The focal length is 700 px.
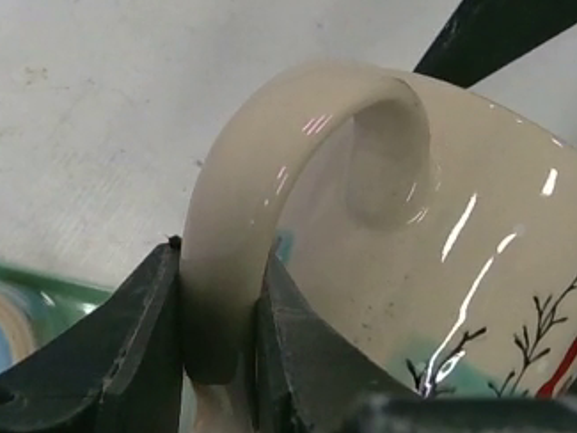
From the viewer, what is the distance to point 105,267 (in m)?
0.45

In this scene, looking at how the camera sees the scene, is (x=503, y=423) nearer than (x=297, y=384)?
Yes

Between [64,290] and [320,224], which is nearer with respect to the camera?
[320,224]

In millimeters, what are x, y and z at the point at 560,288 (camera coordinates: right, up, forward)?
(59, -16, 156)

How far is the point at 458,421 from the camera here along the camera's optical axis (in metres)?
0.03

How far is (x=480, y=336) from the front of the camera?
152 millimetres

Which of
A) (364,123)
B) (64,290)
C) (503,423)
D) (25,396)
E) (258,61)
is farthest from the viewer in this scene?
(258,61)

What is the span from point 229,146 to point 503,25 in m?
0.12

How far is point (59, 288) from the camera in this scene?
0.44 meters

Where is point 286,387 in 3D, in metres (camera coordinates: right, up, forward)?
(0.000, -0.019, 0.080)

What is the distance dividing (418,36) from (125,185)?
23.3 cm

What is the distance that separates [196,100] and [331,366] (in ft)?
1.33

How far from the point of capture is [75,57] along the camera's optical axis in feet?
1.52

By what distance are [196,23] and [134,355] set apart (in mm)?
420

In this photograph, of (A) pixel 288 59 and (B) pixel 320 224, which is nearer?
(B) pixel 320 224

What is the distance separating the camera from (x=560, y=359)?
16.2cm

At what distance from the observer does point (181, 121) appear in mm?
470

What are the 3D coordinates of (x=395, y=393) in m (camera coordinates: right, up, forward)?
(0.011, -0.019, 0.075)

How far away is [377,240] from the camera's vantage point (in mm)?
154

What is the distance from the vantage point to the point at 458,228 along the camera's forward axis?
0.15m

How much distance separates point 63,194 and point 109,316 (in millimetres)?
374

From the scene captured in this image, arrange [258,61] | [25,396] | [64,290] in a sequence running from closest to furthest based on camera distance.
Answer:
[25,396] → [64,290] → [258,61]

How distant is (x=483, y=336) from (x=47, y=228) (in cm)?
36.0
